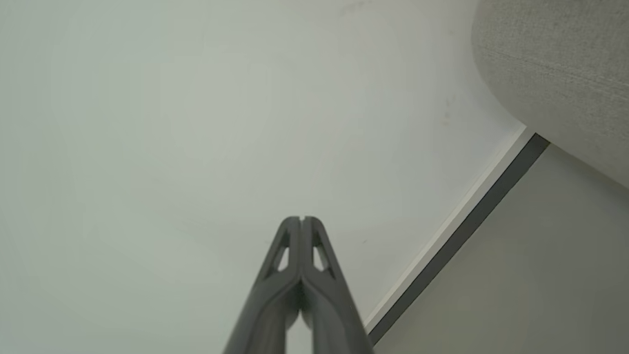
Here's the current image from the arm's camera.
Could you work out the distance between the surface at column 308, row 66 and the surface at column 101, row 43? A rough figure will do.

0.30 m.

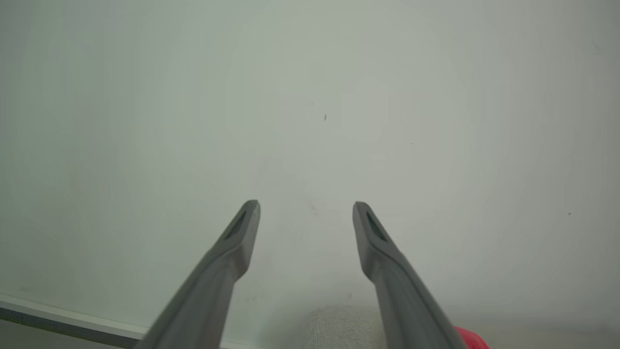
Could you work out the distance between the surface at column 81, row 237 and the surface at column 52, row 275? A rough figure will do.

0.13 m.

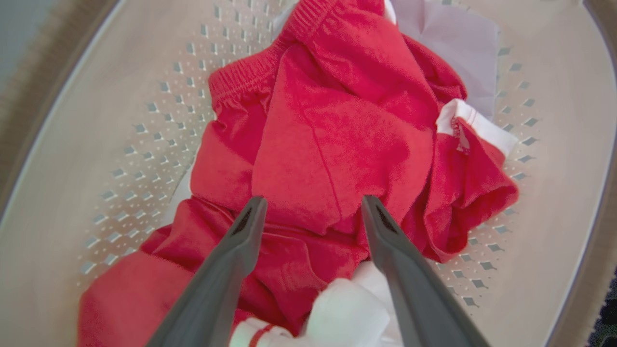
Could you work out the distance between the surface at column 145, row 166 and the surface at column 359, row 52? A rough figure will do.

0.14 m.

